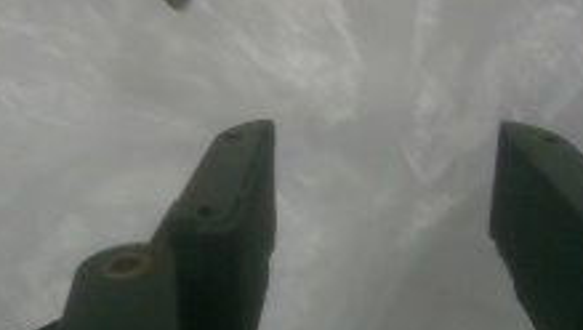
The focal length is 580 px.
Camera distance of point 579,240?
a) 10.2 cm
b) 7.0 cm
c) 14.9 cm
b
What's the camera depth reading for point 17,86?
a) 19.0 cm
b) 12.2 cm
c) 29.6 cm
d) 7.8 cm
a
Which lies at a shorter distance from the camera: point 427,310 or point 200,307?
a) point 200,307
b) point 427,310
a
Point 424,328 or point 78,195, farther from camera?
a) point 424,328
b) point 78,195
b
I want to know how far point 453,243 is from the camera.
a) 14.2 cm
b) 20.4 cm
a
